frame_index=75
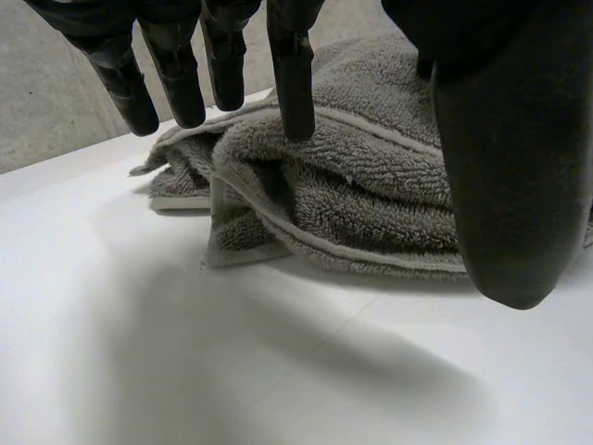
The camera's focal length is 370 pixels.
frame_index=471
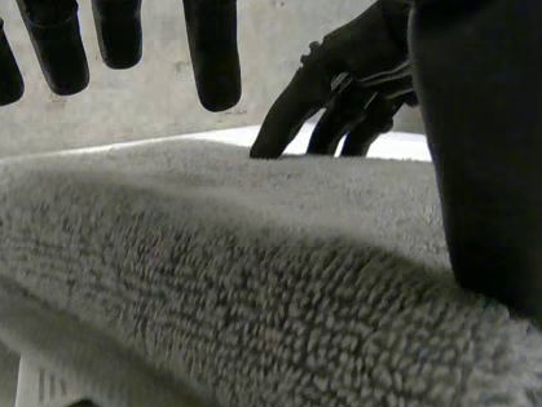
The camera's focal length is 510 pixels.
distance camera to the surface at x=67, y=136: 66.7 centimetres
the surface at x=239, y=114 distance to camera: 89.7 centimetres
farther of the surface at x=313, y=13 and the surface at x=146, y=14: the surface at x=313, y=13
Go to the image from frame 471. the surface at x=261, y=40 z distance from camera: 89.9 centimetres
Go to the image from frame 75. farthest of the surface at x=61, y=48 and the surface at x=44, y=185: the surface at x=61, y=48
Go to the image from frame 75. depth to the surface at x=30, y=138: 49.6 centimetres
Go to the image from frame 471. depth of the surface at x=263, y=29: 89.4 centimetres
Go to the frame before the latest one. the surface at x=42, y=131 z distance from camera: 50.3 centimetres
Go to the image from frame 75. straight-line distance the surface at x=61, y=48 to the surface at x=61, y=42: 0.8 centimetres
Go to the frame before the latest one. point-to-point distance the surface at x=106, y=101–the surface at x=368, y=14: 63.1 centimetres
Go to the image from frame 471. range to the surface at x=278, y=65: 94.0 centimetres
